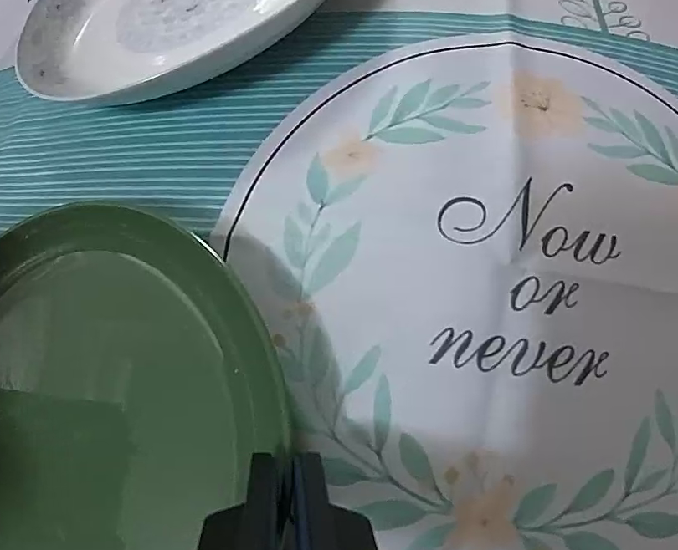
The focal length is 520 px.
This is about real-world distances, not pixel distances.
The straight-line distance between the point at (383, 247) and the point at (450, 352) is 38 mm.
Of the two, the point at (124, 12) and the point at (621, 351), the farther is the point at (124, 12).
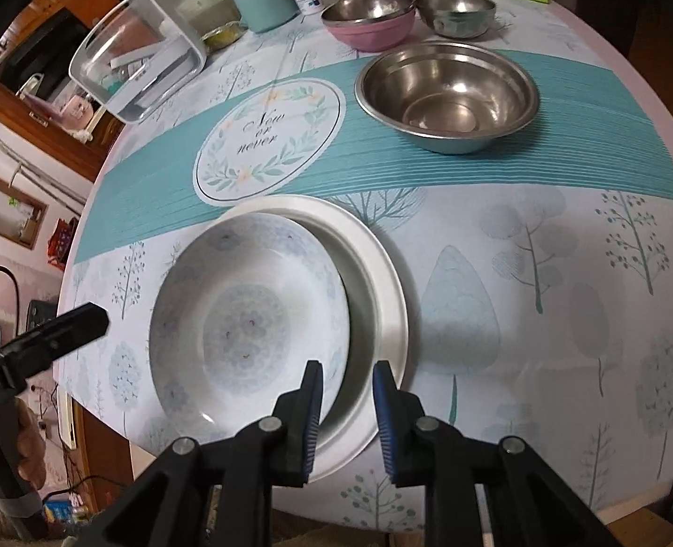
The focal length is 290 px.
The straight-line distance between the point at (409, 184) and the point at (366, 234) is 61 mm.
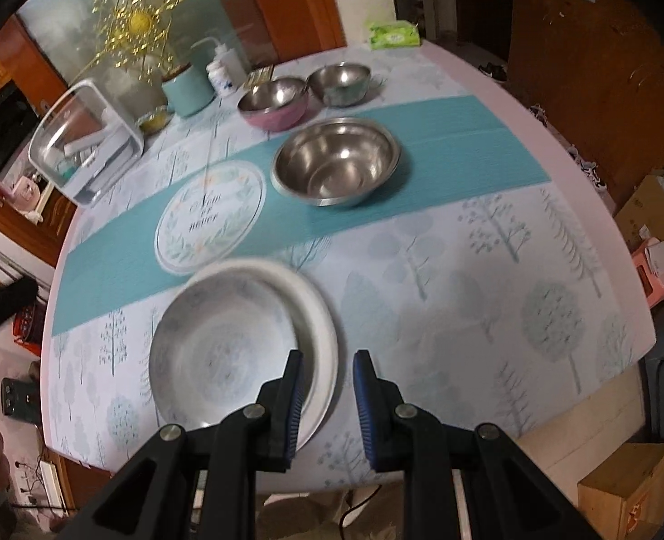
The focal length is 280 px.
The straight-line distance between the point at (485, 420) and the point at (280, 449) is 214 mm.
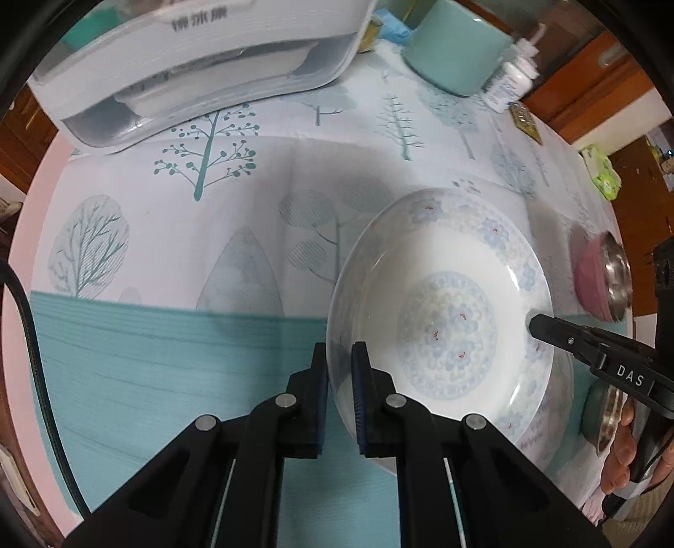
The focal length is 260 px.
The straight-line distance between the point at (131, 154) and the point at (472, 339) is 298 mm.
